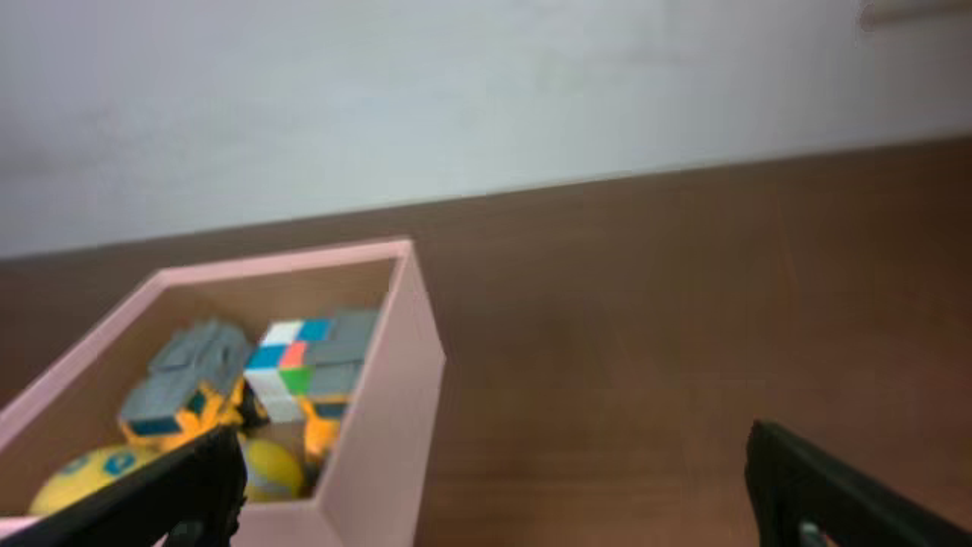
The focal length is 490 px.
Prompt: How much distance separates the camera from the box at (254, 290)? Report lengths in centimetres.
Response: 34.8 cm

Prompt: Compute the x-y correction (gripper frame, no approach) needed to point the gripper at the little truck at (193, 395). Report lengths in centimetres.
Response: Left by 17.2 cm and down by 11.7 cm

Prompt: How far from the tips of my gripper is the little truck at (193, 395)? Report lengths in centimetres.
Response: 26.3 cm

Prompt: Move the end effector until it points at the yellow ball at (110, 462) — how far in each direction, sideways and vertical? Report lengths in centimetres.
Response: Left by 18.1 cm and down by 11.2 cm

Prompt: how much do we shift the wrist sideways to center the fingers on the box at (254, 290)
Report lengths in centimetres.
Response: Left by 16.3 cm

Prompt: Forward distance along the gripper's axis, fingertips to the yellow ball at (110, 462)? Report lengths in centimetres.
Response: 10.4 cm

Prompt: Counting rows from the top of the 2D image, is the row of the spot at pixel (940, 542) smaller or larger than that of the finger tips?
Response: Larger

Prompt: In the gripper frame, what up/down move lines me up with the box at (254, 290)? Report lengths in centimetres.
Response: Down by 8.6 cm

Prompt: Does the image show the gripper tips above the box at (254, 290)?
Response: No

